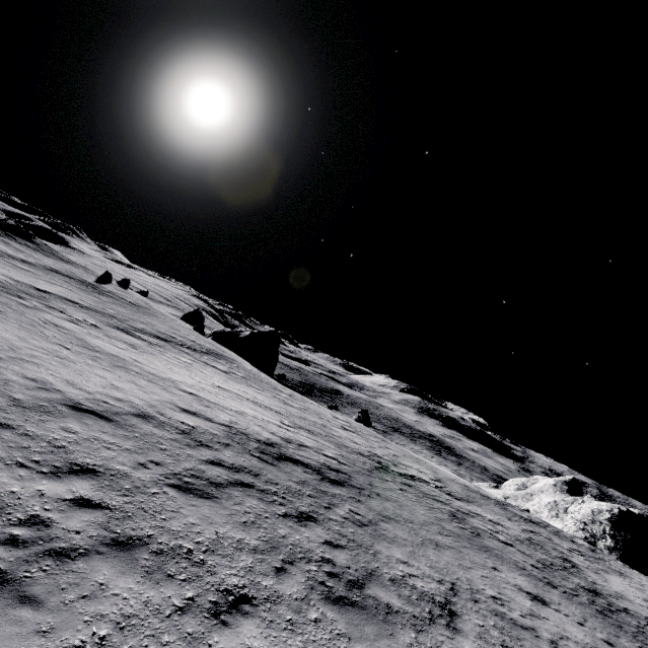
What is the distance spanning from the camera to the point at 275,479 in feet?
35.2

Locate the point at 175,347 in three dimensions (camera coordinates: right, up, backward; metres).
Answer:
(-11.63, -1.90, -25.42)

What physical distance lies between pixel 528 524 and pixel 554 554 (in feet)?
15.3

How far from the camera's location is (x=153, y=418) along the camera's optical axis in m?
10.8

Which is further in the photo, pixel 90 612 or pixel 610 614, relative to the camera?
pixel 610 614

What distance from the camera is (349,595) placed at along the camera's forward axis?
686cm

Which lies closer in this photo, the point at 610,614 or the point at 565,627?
the point at 565,627

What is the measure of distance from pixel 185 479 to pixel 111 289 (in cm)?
3942

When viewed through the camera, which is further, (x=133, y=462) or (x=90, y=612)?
(x=133, y=462)

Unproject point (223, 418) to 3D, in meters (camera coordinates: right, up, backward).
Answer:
(-4.44, -4.20, -14.28)

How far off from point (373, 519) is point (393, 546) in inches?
51.4

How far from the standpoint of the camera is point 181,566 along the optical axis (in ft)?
18.2

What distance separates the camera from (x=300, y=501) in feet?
32.9

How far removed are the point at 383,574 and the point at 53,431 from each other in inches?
346

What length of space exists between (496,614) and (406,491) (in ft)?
25.0

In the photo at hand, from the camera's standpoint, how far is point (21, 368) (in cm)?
981

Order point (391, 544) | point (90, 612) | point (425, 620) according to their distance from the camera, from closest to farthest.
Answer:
1. point (90, 612)
2. point (425, 620)
3. point (391, 544)

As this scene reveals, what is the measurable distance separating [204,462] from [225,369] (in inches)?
674

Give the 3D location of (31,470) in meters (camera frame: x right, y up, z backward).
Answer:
(-5.48, -2.76, -6.06)

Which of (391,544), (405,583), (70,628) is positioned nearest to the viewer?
(70,628)

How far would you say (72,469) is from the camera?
21.7 feet

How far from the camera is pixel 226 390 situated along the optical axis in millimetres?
19454

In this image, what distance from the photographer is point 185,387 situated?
16018mm
